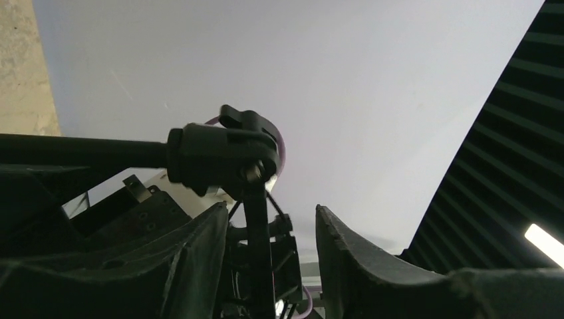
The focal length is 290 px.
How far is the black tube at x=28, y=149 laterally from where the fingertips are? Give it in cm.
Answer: Looks like 11.0 cm to the left.
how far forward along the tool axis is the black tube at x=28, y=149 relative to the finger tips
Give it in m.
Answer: Something like 0.010 m.
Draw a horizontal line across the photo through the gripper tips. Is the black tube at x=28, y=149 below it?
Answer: No.
